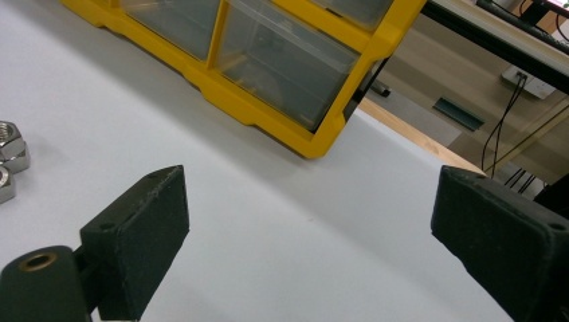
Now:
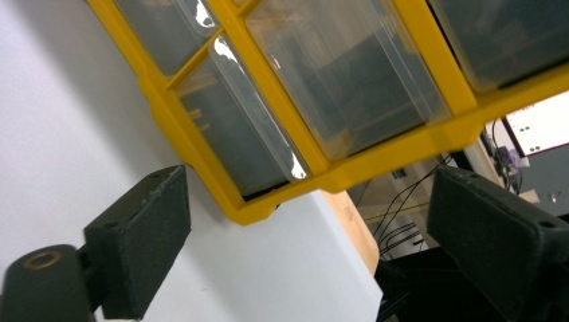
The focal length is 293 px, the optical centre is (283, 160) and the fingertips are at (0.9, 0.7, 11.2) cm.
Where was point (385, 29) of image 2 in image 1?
out of view
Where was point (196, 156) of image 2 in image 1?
[260, 113]
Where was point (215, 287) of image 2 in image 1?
[320, 218]
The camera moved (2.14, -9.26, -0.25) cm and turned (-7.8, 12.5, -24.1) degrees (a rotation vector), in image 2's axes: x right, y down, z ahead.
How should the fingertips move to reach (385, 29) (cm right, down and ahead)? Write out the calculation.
In image 1: out of view, so can't triangulate
Depth ≈ 14.9 cm
Right of the camera = (x − centre x) × depth / focal length = (385 − 283) × 14.9 / 293 = 5.2 cm
Down from the camera = (y − centre y) × depth / focal length = (29 − 160) × 14.9 / 293 = -6.7 cm
Offset = (right, down, depth) − fingertips = (5.2, -6.7, 14.9) − (0.9, 0.7, 11.2) = (4.3, -7.4, 3.7) cm
If I closed now, would that point be between the fingertips? no
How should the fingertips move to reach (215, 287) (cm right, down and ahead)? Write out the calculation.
In image 1: (320, 218)
Lens distortion: small
Without the rotation = (320, 218) rotated by (7.8, -12.5, 24.1) degrees = (239, 175)
Disparity in y = 175 − 287 = -112 px
Pixels from centre = 175 − 160 = 15 px
Depth = (focal length × move down − pixels from centre × move ahead) / disparity = (293 × (-9.26) − 15 × (-0.25)) / (-112) = (-2713.18 − (-3.75)) / (-112) = -2709.43 / (-112) = 24.2 cm
Right of the camera = (x − centre x) × depth / focal length = (215 − 283) × 24.2 / 293 = -5.6 cm
Down from the camera = (y − centre y) × depth / focal length = (287 − 160) × 24.2 / 293 = 10.5 cm
Offset = (right, down, depth) − fingertips = (-5.6, 10.5, 24.2) − (0.9, 0.7, 11.2) = (-6.5, 9.8, 13.0) cm
If I closed now, would that point be between the fingertips? no
